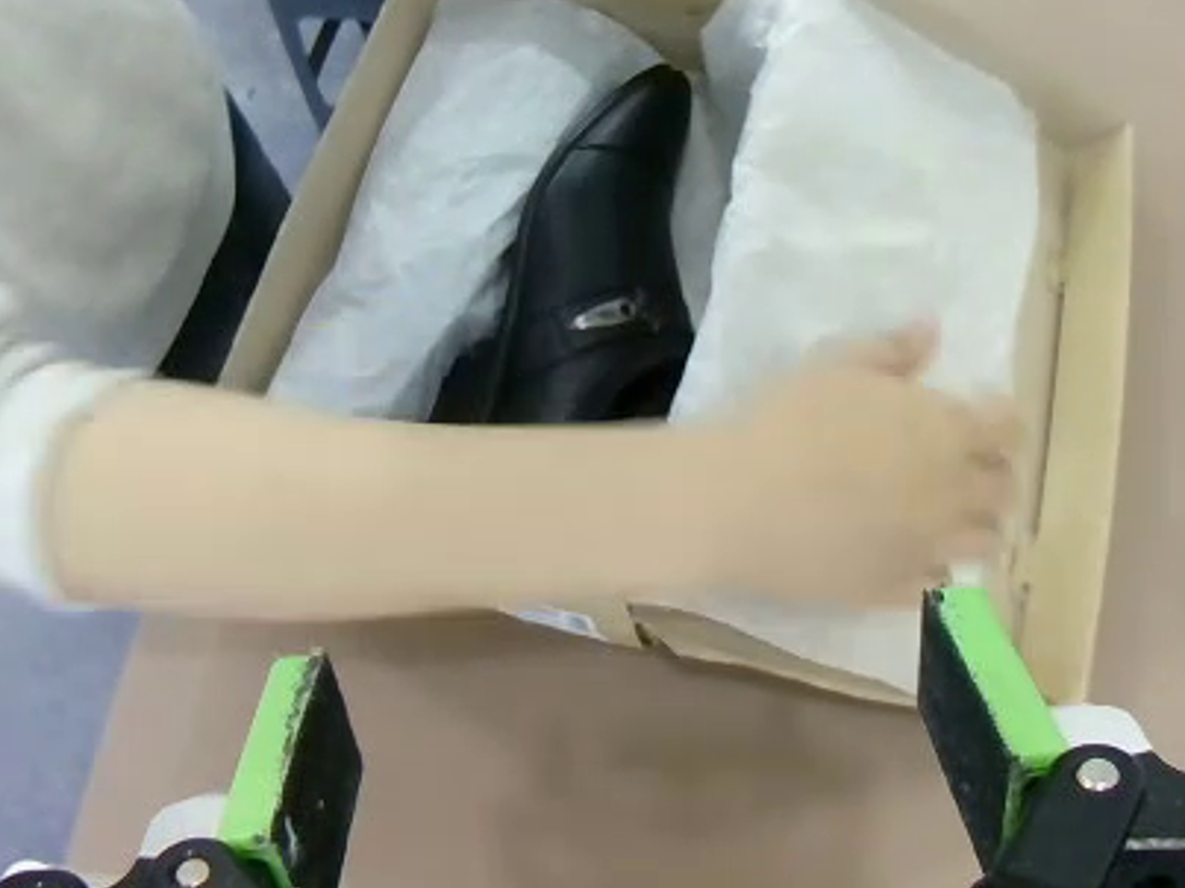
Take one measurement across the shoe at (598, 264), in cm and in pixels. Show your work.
Real span ≈ 8.6 cm
Opposite edges: (518, 229), (682, 302)
Span in pixels = √((682 − 518)² + (302 − 229)²) = 180 px
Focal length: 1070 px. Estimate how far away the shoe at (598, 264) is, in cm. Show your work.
Depth = focal length × real span ÷ span in pixels = 1070 × 8.6 ÷ 180 = 51.1 cm
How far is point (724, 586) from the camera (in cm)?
34.5
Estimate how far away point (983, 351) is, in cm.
51.5
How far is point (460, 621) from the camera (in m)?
0.525
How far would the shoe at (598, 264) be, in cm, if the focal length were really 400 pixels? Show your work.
Depth = focal length × real span ÷ span in pixels = 400 × 8.6 ÷ 180 = 19.1 cm
